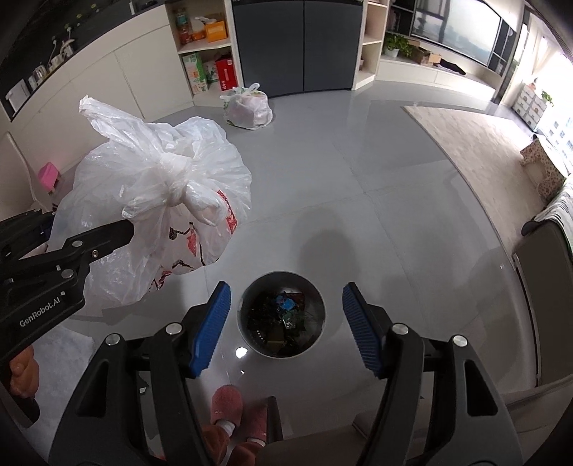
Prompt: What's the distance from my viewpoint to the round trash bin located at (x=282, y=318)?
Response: 27.1 in.

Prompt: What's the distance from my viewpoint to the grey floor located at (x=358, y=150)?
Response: 44.2 in.

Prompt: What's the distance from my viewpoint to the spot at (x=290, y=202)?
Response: 38.1 in.

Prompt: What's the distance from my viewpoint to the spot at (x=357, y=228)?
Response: 35.3 in.

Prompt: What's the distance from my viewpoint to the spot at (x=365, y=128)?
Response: 48.3 in.

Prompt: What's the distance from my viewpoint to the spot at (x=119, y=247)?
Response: 3.7 in.

